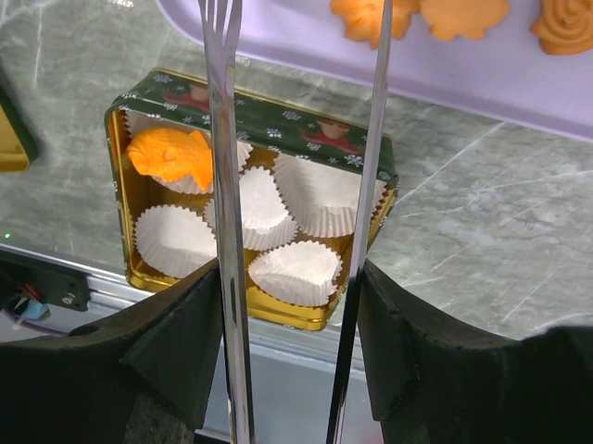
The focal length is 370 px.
Query: On a round trip from its current spot to the swirl cookie at (562, 28) and back, does the gripper's return leg head left in the camera view?
Result: yes
Query: A curtain drawn sideways across the camera's view hides the fish cookie at (451, 18) sooner than the swirl cookie at (562, 28). Was it drawn from the right or left?
Result: left
